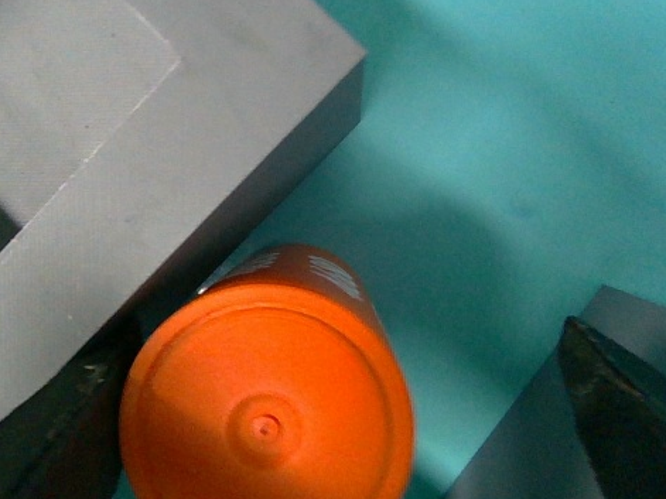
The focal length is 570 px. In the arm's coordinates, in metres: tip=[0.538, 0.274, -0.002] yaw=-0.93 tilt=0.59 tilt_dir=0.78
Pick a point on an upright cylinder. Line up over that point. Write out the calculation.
Upright cylinder: at (265, 417)
Where the gripper would land: (338, 330)
Offset right in the image ~ -0.011 m
Offset up in the image ~ -0.011 m
Image right, in the arm's axes = (cos(yaw), sin(yaw)) = (cos(-0.93), sin(-0.93)) = (0.598, -0.802)
Image up, in the arm's axes = (-sin(yaw), cos(yaw)) = (0.802, 0.598)
Move = offset right * image right + offset up * image up = -0.011 * (0.598, -0.802) + (-0.011) * (0.802, 0.598) = (-0.015, 0.002) m
Target = tip + move = (0.538, 0.274) + (-0.015, 0.002) = (0.523, 0.276) m
Distance to move = sqrt((-0.015)**2 + 0.002**2) = 0.015 m
Lined up before moving (within 0.02 m)? 0.015 < 0.02, so yes
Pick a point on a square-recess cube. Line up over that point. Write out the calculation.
Square-recess cube: at (53, 129)
Where the gripper would land: (338, 330)
Offset right in the image ~ -0.050 m
Offset up in the image ~ 0.035 m
Image right, in the arm's axes = (cos(yaw), sin(yaw)) = (cos(-0.93), sin(-0.93)) = (0.598, -0.802)
Image up, in the arm's axes = (-sin(yaw), cos(yaw)) = (0.802, 0.598)
Move = offset right * image right + offset up * image up = -0.050 * (0.598, -0.802) + 0.035 * (0.802, 0.598) = (-0.002, 0.061) m
Target = tip + move = (0.538, 0.274) + (-0.002, 0.061) = (0.536, 0.335) m
Distance to move = sqrt((-0.002)**2 + 0.061**2) = 0.061 m
Lined up before moving (within 0.02 m)? 0.061 >= 0.02, so no
